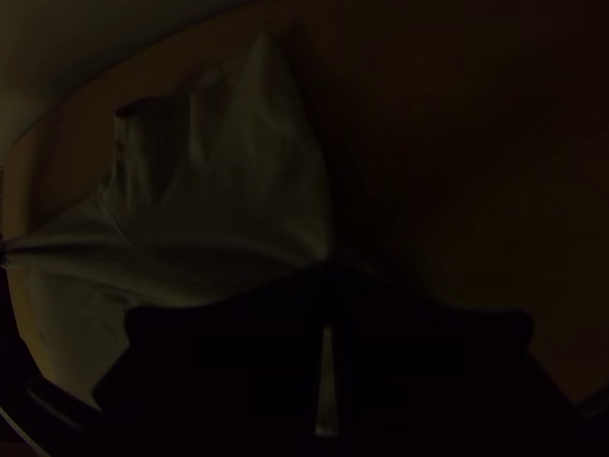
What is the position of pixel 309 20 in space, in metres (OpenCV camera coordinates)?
(0.001, -0.152, 0.174)

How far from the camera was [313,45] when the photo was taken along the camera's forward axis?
175 millimetres

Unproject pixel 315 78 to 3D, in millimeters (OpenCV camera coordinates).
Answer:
(6, -99, 175)

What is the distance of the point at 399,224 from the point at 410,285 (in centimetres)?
3.8

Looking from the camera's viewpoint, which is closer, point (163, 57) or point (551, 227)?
point (551, 227)

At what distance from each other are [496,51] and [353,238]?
161 millimetres

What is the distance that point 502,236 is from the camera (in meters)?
0.145

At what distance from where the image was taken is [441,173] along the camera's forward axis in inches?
6.11

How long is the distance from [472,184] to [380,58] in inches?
3.94

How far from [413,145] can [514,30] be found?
0.410ft

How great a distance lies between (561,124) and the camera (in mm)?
125

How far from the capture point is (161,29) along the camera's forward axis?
234 mm

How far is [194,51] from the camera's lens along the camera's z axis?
0.206 metres

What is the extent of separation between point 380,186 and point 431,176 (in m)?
0.032

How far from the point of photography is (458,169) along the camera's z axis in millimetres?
152

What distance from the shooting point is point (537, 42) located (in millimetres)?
123

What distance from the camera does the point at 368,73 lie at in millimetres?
164

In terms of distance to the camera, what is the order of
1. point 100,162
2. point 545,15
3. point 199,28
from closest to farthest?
point 545,15, point 199,28, point 100,162

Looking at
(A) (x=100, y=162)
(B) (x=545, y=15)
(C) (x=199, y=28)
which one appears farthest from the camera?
(A) (x=100, y=162)

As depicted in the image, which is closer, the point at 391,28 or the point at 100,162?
the point at 391,28

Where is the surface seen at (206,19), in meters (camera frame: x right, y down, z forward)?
(-0.095, -0.187, 0.205)

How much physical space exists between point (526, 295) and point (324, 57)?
8.22 inches

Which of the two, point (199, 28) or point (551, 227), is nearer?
point (551, 227)
